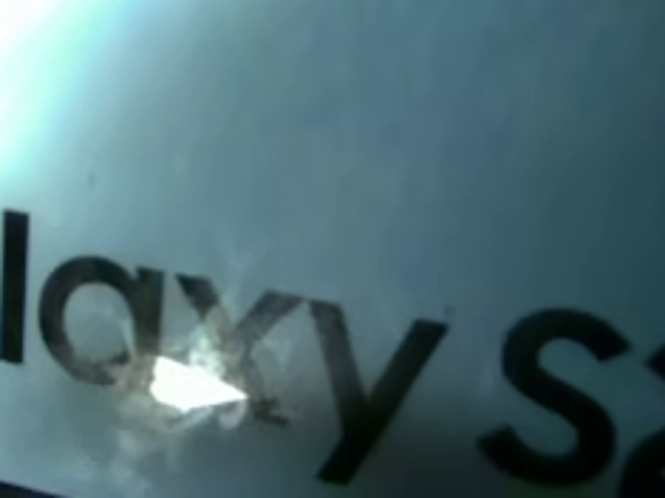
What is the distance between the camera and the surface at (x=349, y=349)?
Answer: 5.9 centimetres.
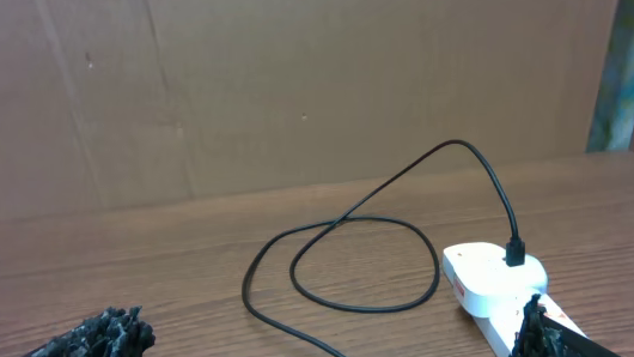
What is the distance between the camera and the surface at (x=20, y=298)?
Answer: 43.8 centimetres.
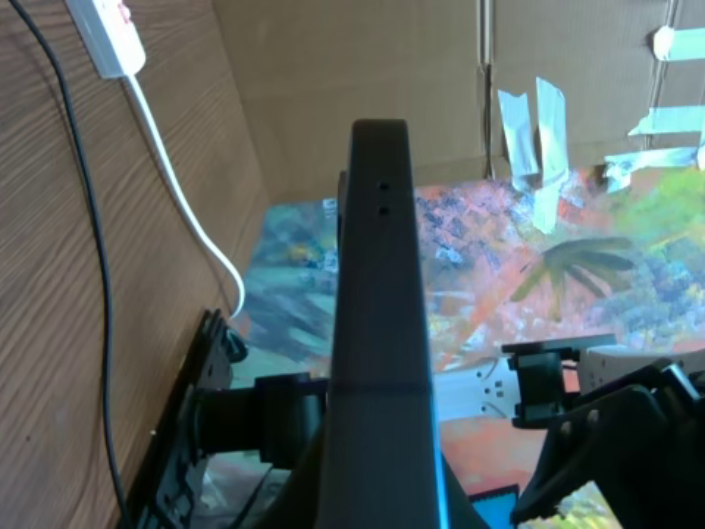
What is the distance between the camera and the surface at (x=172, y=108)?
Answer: 58.9 centimetres.
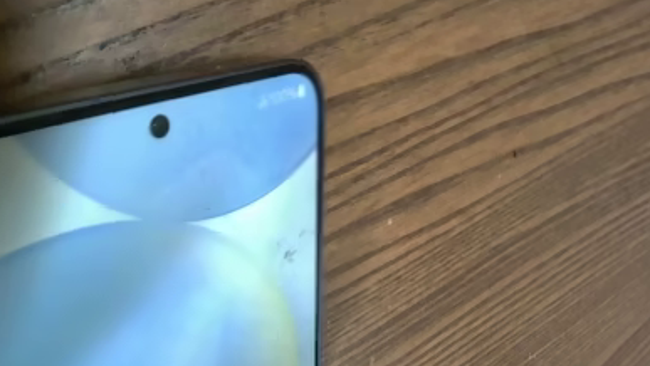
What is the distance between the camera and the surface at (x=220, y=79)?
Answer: 9.4 centimetres.
